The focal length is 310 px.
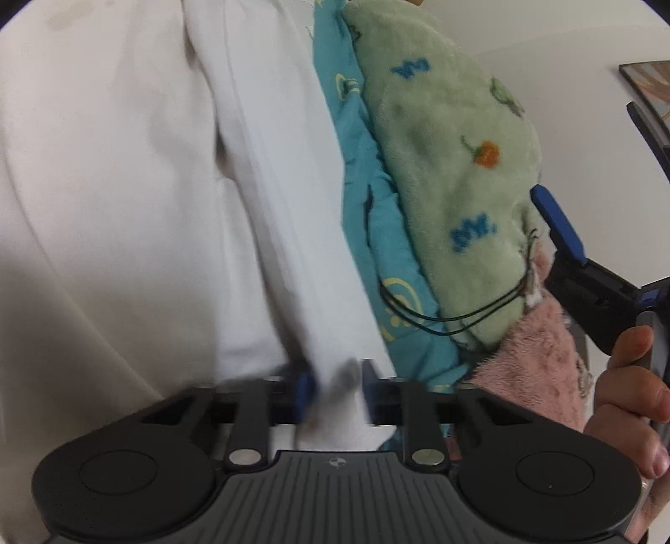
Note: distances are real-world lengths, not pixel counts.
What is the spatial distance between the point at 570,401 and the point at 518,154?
1.196 feet

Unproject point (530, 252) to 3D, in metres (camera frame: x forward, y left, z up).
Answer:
(0.417, -0.295, 0.062)

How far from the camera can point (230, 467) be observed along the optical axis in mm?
56

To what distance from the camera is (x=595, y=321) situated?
0.16m

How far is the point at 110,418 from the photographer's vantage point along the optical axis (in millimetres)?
72

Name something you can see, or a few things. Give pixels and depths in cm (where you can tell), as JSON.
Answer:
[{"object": "green fleece blanket", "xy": [452, 175], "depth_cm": 34.3}, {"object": "pink blanket", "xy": [540, 360], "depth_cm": 35.5}, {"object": "teal bedsheet", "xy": [360, 196], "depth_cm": 31.2}, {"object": "white shirt", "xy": [138, 217]}, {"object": "thin black cable", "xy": [423, 322]}]

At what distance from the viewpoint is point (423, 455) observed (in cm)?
6.0

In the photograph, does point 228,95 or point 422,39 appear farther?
point 422,39

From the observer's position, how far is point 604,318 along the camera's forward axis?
0.15 m

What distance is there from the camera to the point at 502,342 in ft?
1.26

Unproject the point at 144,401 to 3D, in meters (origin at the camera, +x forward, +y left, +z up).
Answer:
(0.081, 0.062, -0.035)

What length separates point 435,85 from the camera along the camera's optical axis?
0.33m

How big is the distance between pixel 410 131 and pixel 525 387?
0.36 metres

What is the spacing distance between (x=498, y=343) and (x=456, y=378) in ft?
0.28

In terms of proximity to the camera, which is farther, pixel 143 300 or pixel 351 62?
pixel 351 62

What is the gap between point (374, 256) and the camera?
1.064 feet

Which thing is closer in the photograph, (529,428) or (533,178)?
(529,428)

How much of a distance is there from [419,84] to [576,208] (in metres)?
0.62
